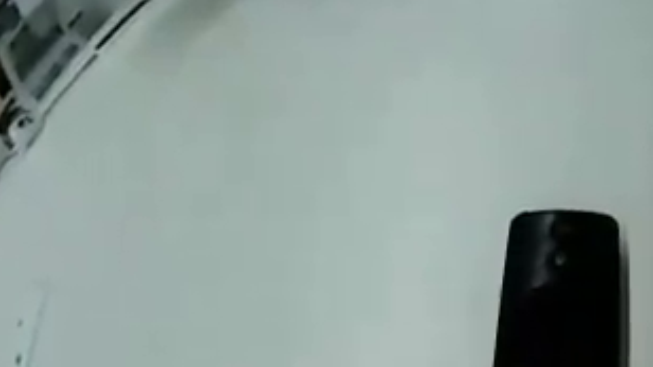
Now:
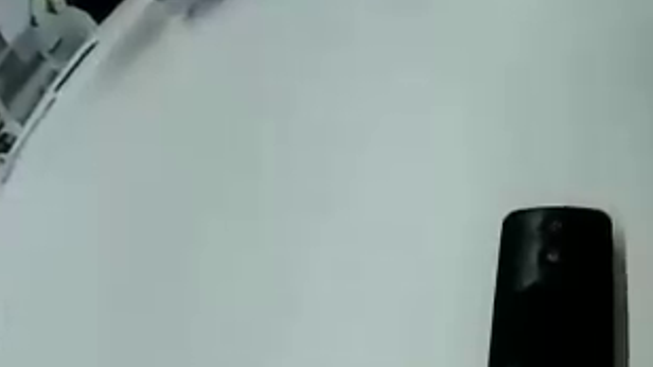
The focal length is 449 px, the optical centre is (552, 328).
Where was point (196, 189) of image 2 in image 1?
[454, 158]
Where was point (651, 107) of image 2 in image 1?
out of view
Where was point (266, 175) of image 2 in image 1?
[586, 160]
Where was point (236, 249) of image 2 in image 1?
hidden
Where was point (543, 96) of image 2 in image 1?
out of view
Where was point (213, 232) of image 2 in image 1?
hidden
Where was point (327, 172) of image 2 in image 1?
out of view
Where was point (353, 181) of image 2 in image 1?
out of view
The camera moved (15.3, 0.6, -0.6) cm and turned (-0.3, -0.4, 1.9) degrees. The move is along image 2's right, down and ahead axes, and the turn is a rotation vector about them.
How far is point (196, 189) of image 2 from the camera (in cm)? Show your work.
Same point in image 1: (454, 158)
Lens distortion: too large to triangulate
Estimated depth ~ 17.9 cm
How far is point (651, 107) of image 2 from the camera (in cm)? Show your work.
Same point in image 1: out of view, so can't triangulate
Estimated depth ~ 18.3 cm
